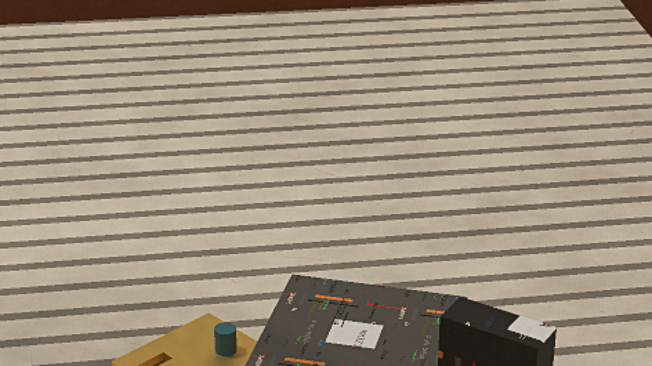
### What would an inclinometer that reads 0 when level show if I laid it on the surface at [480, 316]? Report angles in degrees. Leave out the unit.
0

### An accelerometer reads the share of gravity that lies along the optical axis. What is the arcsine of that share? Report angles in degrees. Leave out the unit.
28

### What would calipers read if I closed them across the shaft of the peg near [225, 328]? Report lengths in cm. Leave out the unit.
1.1

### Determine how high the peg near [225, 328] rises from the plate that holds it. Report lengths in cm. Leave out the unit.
1.3

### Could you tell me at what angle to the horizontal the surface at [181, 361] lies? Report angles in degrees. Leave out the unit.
0

